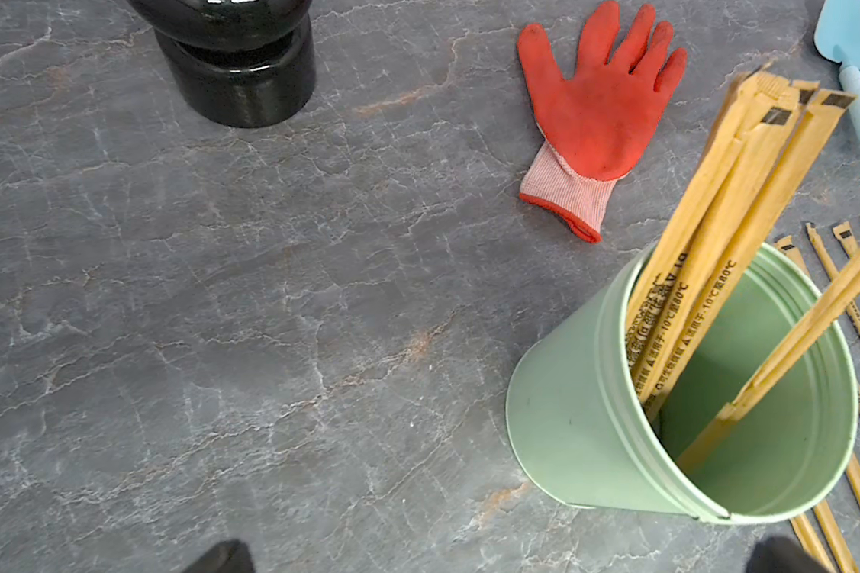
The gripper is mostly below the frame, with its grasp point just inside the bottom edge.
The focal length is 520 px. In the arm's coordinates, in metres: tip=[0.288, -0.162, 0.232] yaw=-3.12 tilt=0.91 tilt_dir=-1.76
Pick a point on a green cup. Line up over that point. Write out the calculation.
Green cup: pixel (578, 413)
Spot straight below the gripper: (395, 537)
Offset right in the picture ~ 0.064 m
Offset up in the picture ~ 0.047 m
Picture right, in the arm's axes = (cos(yaw), sin(yaw)) = (cos(-3.12), sin(-3.12)) = (-1.000, -0.022)
Picture up, in the arm's axes = (-sin(yaw), cos(yaw)) = (0.022, -1.000)
Move = offset right * picture right + offset up * picture up = 0.064 * (-1.000, -0.022) + 0.047 * (0.022, -1.000) = (-0.063, -0.048) m
New position = tip + move = (0.288, -0.162) + (-0.063, -0.048) = (0.225, -0.210) m
Distance to move = sqrt((-0.063)**2 + (-0.048)**2) = 0.079 m
Lined up already (within 0.02 m)? 0.079 >= 0.02, so no
